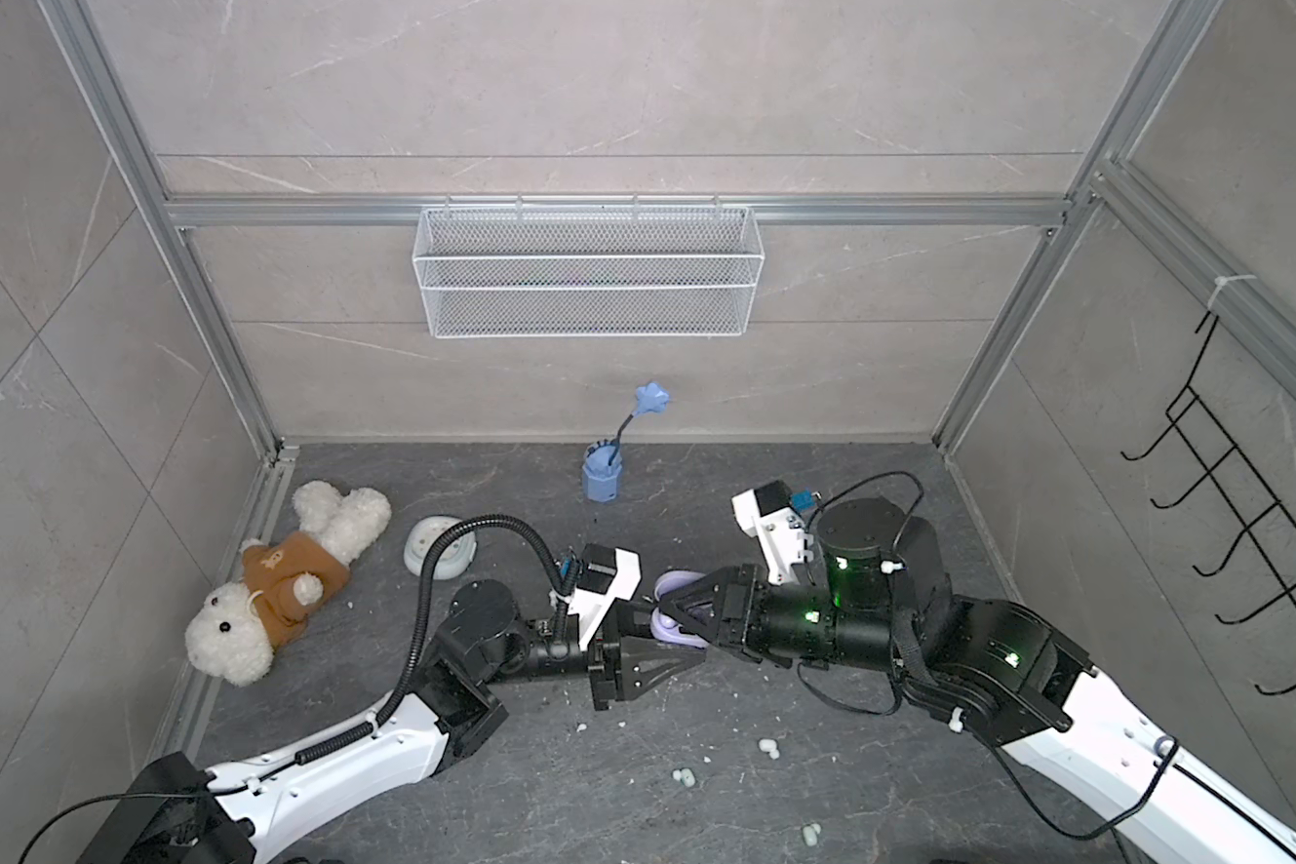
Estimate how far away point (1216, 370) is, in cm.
76.7
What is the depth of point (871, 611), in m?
0.475
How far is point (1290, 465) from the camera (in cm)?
68.3
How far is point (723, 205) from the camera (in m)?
0.913
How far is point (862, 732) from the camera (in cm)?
91.1
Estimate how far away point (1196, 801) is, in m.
0.405
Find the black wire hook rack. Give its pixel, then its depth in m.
(1225, 474), 0.740 m
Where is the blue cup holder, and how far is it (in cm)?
(604, 459), 108.8 cm
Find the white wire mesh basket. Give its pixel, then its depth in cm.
(528, 282), 89.9 cm
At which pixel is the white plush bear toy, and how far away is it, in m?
(340, 526), 0.986 m
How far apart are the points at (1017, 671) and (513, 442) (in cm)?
91.3
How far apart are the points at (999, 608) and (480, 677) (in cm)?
38.6
